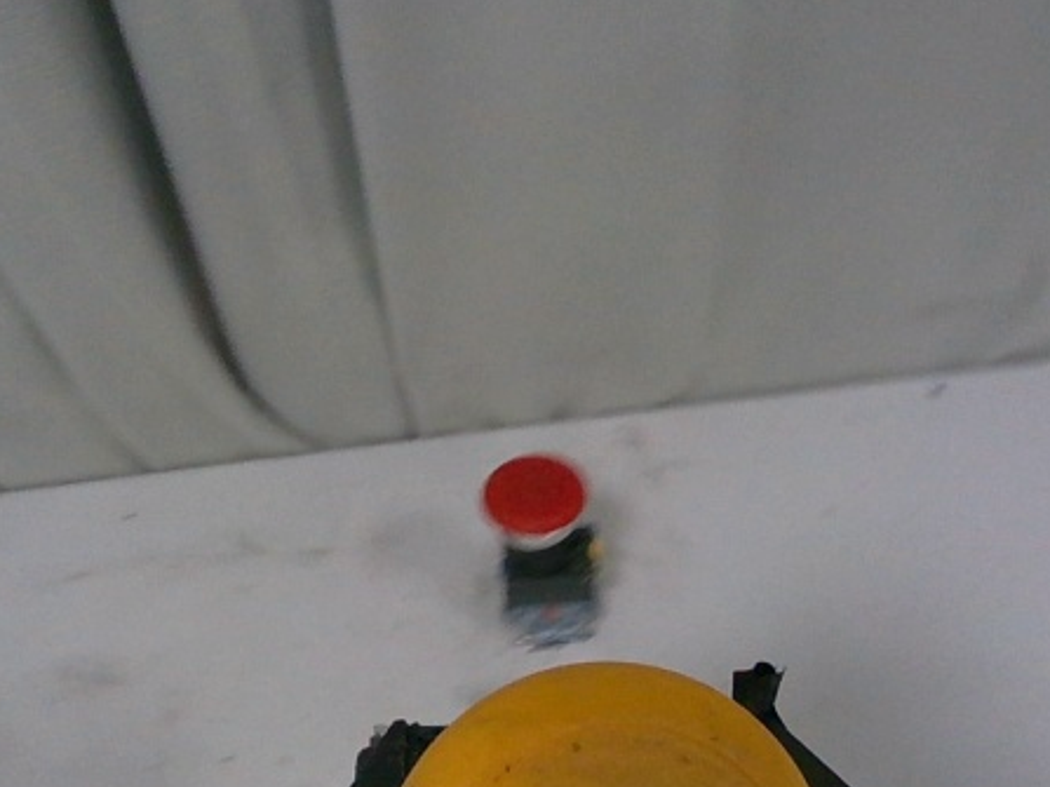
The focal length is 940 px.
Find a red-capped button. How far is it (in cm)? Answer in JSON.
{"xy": [536, 494], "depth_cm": 33.5}
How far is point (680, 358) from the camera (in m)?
0.42
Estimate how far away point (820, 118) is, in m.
0.32
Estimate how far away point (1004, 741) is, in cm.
32.1
